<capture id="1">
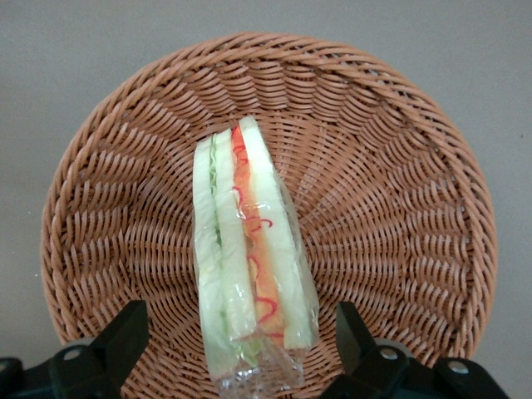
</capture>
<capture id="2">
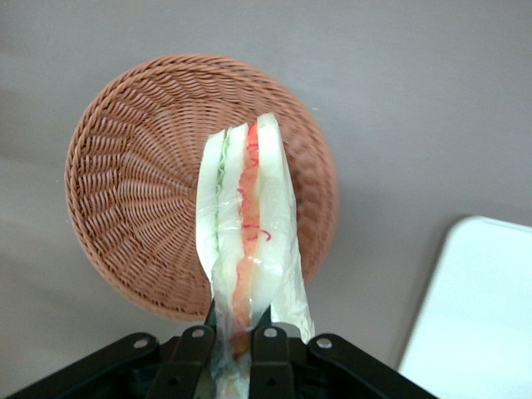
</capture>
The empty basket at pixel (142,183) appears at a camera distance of 38 cm.
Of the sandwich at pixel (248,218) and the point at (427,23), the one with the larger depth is the point at (427,23).
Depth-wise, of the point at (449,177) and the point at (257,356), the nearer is the point at (257,356).
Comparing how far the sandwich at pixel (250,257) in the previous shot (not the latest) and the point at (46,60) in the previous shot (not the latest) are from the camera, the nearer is the sandwich at pixel (250,257) in the previous shot (not the latest).
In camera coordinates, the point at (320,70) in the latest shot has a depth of 35 cm.
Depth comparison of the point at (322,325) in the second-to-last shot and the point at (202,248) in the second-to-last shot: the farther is the point at (322,325) in the second-to-last shot.
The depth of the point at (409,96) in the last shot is 36 cm.
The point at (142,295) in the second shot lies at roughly 38 cm from the camera.
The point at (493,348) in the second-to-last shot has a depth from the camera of 27 cm.
